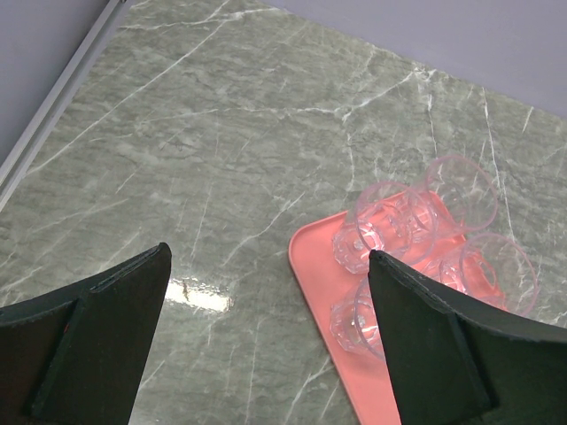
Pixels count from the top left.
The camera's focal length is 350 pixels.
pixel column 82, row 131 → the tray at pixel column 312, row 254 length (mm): 294
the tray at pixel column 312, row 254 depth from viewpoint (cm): 39.1
